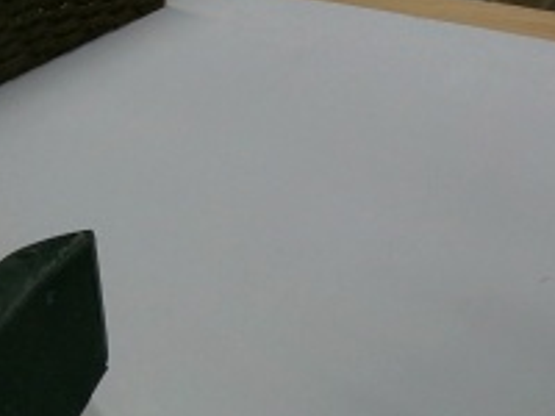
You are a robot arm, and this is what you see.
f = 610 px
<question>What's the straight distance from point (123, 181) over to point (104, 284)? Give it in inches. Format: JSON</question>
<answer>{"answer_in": 3.3}</answer>
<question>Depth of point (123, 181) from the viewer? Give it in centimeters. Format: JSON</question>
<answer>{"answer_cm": 36.3}</answer>
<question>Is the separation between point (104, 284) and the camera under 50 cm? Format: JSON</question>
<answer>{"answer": true}</answer>
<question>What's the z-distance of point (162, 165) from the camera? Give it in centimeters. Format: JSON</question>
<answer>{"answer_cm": 36.9}</answer>
